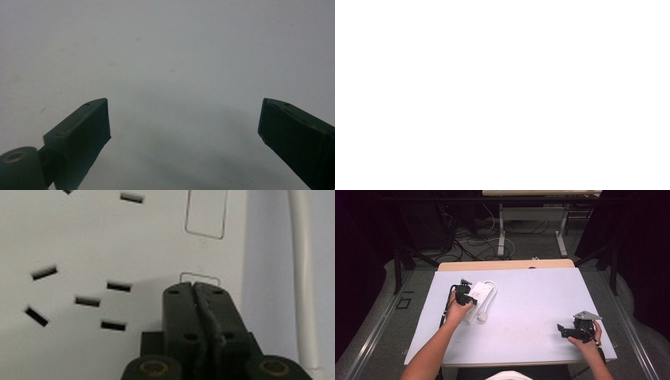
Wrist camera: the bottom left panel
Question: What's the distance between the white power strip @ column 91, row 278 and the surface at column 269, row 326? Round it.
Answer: 8 cm.

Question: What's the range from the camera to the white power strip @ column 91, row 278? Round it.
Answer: 12 cm.

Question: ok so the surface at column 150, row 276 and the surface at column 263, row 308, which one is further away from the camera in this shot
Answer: The surface at column 263, row 308.

